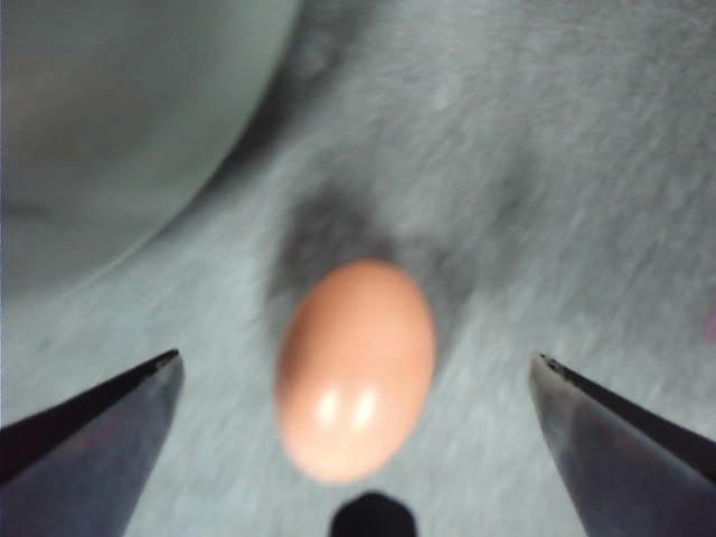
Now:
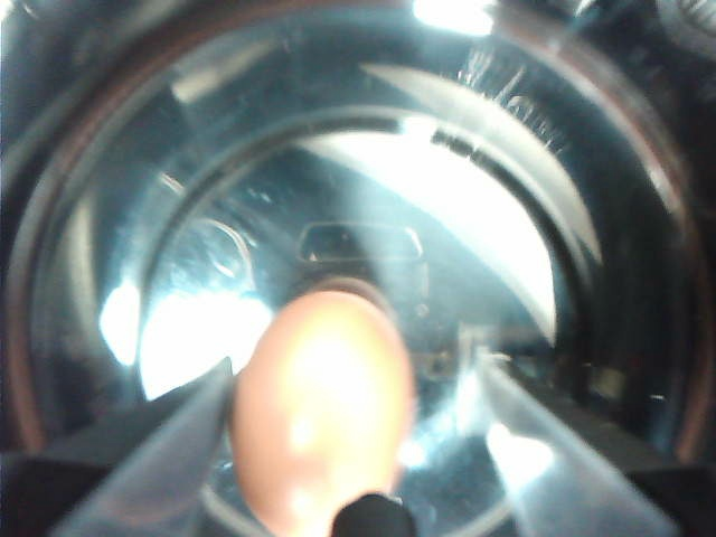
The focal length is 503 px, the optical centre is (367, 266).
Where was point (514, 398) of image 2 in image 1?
on the gripper
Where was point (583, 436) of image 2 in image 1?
on the gripper
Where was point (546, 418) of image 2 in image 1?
on the gripper
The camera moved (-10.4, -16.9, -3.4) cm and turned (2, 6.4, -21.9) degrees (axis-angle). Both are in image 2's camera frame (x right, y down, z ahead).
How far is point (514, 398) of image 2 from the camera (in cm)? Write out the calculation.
Same point in image 1: it moves with the camera, so can't triangulate
Depth by eye ≈ 10.6 cm
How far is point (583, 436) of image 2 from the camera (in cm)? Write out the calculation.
Same point in image 1: it moves with the camera, so can't triangulate
Depth by eye ≈ 9.0 cm
